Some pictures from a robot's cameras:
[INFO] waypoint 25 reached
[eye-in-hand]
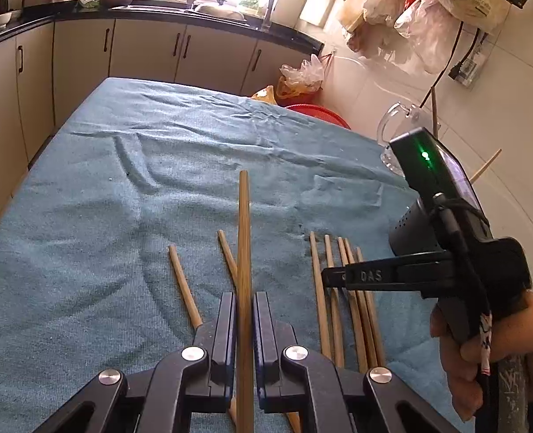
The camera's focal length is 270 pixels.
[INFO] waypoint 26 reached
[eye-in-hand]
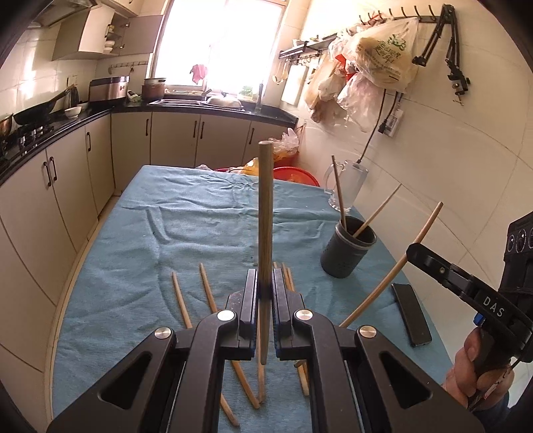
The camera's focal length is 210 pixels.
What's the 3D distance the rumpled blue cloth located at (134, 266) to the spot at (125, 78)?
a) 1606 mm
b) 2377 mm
a) 1606 mm
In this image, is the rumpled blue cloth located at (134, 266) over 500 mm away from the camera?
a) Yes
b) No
b) No
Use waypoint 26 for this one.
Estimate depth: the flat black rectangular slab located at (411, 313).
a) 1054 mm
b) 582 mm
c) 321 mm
c) 321 mm
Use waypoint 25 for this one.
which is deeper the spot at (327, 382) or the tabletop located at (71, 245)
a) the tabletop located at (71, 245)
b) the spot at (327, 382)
a) the tabletop located at (71, 245)
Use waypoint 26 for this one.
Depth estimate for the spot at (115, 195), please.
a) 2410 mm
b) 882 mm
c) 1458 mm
c) 1458 mm
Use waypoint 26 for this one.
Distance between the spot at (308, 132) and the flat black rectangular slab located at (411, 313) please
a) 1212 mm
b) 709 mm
a) 1212 mm
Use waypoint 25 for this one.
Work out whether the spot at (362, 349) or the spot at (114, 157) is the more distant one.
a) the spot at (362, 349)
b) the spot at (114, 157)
b) the spot at (114, 157)
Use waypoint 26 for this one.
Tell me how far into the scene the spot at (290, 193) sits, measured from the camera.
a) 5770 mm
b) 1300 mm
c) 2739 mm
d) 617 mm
d) 617 mm
